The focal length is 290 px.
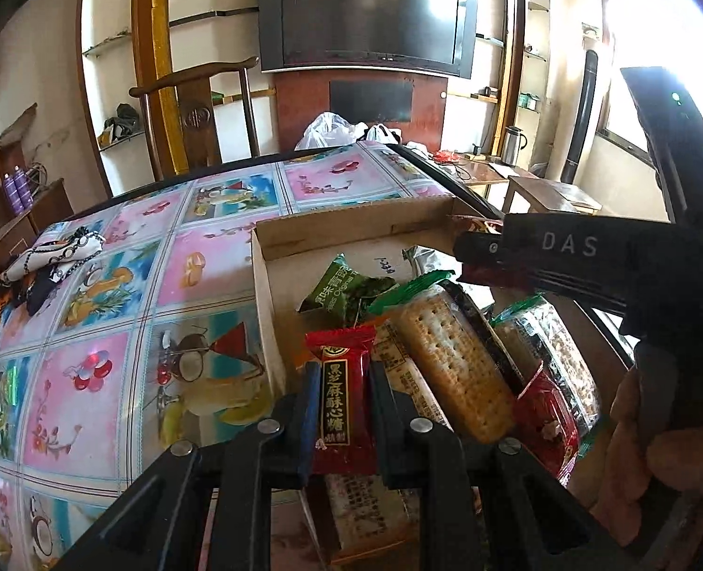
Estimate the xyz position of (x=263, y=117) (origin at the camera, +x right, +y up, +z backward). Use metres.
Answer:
(-0.450, 0.872, -1.264)

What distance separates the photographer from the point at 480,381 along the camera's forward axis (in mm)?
130

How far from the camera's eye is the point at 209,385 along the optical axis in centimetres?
16.3

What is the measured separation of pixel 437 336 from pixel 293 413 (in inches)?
3.21

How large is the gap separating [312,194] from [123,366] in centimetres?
29.2

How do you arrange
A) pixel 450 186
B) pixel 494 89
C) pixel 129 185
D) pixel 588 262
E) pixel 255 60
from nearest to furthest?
pixel 588 262 < pixel 450 186 < pixel 255 60 < pixel 129 185 < pixel 494 89

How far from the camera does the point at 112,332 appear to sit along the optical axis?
0.186m

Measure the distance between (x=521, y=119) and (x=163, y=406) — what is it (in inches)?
102.14

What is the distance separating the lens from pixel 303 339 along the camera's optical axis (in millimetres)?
192

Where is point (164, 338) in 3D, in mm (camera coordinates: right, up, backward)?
(-144, -40, -187)

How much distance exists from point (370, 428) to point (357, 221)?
0.199 meters

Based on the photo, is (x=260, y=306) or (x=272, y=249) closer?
(x=260, y=306)

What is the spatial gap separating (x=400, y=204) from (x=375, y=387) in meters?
0.206

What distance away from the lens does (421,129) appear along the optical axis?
5.349ft

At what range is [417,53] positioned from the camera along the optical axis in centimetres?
118.2

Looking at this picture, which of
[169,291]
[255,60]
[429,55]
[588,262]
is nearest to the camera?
[588,262]

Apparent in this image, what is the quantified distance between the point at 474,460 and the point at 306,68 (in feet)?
4.931

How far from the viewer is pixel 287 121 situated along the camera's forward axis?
1.303 m

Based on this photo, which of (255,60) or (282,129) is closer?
(255,60)

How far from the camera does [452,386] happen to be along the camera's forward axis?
128 millimetres

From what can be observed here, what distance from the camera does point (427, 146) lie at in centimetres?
173.3

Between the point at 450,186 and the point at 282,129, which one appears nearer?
the point at 450,186

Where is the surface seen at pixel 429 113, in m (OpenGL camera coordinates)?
(0.500, 1.107, -1.570)
